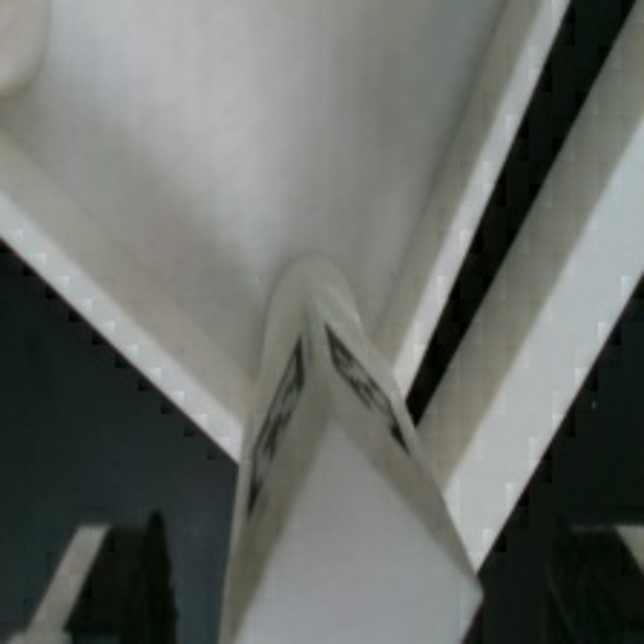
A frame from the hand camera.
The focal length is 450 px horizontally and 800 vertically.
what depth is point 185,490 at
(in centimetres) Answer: About 17.0 centimetres
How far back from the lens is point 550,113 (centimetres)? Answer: About 15.7 centimetres
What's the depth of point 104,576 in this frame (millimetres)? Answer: About 71 millimetres
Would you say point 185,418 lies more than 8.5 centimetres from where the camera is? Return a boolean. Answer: True
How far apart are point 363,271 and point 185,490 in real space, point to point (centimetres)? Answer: About 8.0 centimetres
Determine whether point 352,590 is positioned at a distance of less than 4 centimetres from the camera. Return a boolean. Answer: False
